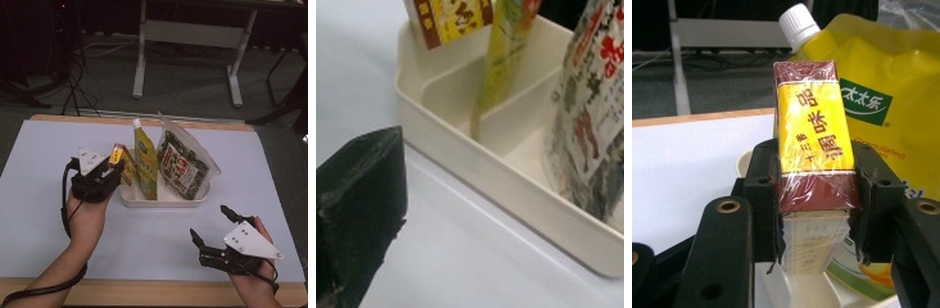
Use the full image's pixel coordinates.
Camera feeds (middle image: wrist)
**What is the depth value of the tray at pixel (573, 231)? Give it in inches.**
10.0 in.

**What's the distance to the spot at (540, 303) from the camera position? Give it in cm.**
24.7 cm.

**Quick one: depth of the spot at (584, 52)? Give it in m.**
0.269 m.

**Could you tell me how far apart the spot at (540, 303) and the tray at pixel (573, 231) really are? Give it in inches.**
1.9 in.

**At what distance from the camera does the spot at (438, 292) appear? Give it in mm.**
245 mm.

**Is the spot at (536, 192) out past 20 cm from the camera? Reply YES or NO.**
YES.

